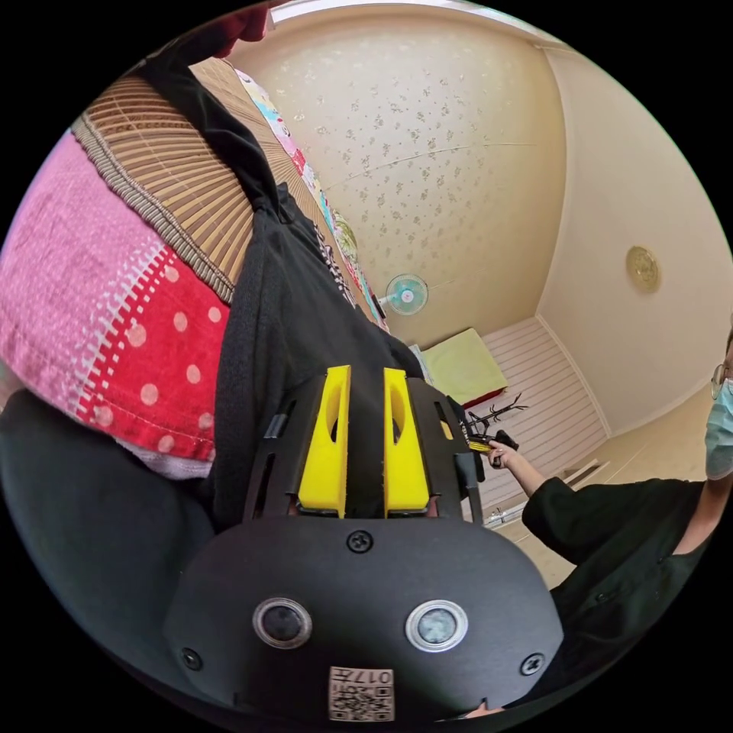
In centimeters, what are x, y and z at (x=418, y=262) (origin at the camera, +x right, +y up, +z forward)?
(52.2, 119.0, 209.7)

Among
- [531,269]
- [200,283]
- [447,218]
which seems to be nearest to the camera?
[200,283]

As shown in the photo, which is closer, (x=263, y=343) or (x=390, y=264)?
(x=263, y=343)

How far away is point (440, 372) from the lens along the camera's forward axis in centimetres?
294.7

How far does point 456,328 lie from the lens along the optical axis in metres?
3.07

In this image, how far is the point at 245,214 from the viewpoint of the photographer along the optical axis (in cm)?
17.2

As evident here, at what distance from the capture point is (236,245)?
0.470 ft

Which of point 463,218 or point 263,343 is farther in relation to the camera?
point 463,218

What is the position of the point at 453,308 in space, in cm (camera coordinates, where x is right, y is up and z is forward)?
(114.5, 89.7, 274.2)

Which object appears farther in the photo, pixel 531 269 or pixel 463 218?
pixel 531 269

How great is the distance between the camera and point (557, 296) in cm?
248.4

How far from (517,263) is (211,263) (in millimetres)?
3304

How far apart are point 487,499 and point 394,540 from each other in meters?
3.10

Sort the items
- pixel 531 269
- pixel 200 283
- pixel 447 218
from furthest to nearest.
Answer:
pixel 531 269
pixel 447 218
pixel 200 283

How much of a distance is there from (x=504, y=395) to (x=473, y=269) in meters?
1.79

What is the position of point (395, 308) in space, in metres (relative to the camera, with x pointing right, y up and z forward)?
(0.258, 0.664, 2.141)

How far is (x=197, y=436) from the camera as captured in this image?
0.305 ft

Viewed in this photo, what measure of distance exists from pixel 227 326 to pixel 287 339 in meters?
0.06

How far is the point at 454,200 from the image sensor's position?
5.147 ft

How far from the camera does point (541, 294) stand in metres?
2.80

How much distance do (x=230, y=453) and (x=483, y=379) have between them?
3040 millimetres

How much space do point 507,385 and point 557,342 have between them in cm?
151.7

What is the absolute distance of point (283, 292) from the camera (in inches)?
6.68
